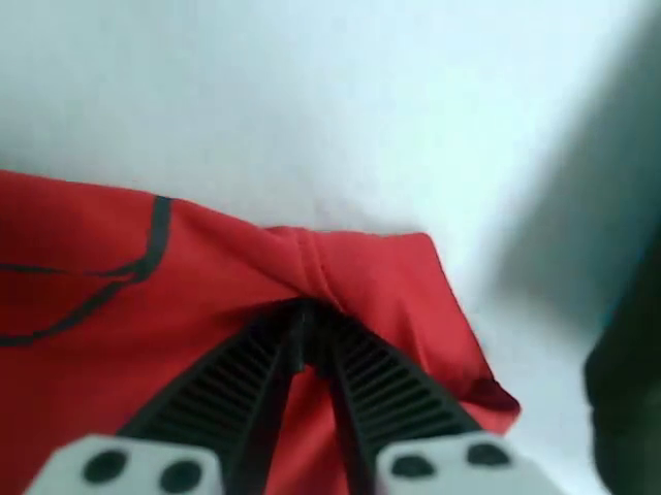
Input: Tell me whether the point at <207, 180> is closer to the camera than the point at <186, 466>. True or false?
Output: false
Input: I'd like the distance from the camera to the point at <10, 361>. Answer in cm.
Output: 11.7 cm
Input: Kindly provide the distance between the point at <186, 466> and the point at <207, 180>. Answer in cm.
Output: 6.2 cm
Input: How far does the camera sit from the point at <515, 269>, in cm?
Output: 11.5 cm
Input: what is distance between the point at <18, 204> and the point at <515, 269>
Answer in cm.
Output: 11.7 cm
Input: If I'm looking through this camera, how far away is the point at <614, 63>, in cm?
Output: 10.1 cm
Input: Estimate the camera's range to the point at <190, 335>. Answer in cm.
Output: 12.0 cm
